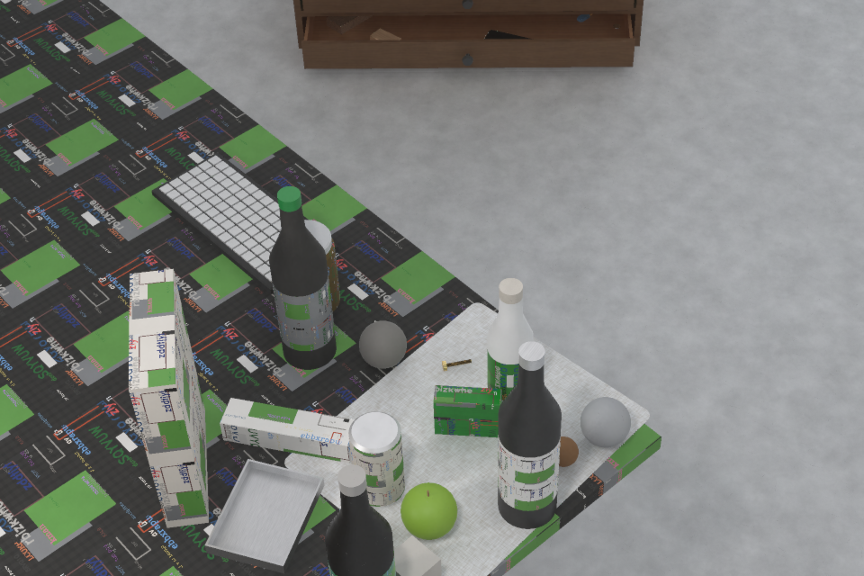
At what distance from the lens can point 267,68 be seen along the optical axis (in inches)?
149.07

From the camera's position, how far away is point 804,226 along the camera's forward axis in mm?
3336

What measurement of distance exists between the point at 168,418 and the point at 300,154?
6.121 feet

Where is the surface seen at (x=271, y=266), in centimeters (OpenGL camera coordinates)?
(-21.3, 2.8, -196.3)

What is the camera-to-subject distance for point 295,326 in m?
2.019

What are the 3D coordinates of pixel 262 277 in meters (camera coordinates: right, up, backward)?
(-0.251, 0.015, -2.191)

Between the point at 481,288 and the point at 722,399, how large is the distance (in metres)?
0.578

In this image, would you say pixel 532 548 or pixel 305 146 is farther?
pixel 305 146

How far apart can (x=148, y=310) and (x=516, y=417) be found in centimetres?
45.9

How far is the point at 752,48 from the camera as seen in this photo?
378.6cm

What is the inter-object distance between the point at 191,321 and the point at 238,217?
20.7 cm

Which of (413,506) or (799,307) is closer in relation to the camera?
(413,506)

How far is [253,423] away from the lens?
6.466ft

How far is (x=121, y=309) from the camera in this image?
2.175 m

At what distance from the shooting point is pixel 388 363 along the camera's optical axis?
80.54 inches

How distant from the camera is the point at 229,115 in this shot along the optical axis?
8.111 feet
